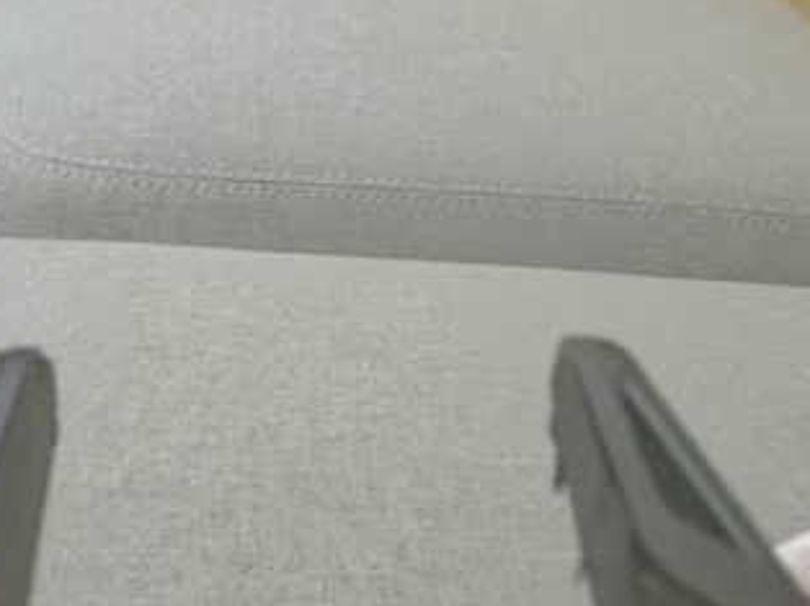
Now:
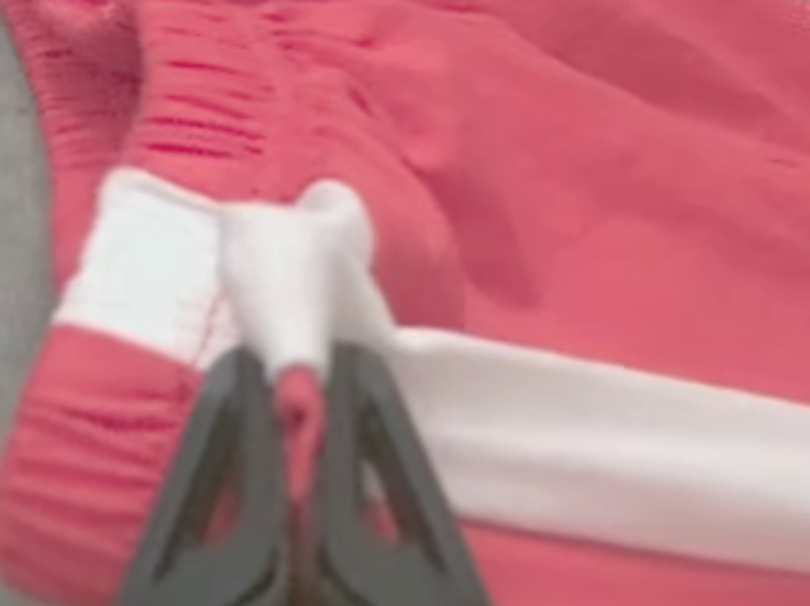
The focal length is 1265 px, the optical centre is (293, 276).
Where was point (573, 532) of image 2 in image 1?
out of view
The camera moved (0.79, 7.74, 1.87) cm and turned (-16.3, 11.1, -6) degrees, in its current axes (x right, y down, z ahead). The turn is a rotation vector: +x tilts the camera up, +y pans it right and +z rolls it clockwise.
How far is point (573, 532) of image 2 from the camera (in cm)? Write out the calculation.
In image 1: out of view, so can't triangulate
Depth by eye: about 11.3 cm
